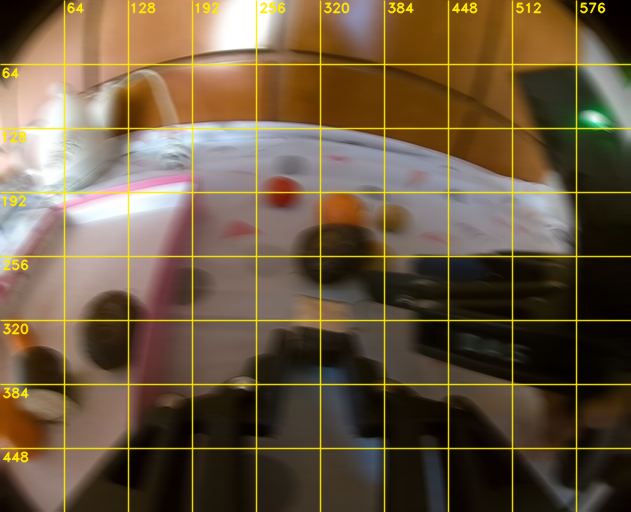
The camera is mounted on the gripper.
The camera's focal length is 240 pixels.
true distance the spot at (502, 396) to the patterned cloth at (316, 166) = 28.2 cm
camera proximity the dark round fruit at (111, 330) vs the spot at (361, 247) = the dark round fruit at (111, 330)
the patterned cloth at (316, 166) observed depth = 25.7 cm
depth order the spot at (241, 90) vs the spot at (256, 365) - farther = the spot at (241, 90)
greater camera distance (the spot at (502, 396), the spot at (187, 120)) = the spot at (187, 120)
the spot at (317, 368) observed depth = 11.7 cm
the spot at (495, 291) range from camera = 7.4 cm
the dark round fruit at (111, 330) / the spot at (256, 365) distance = 7.3 cm
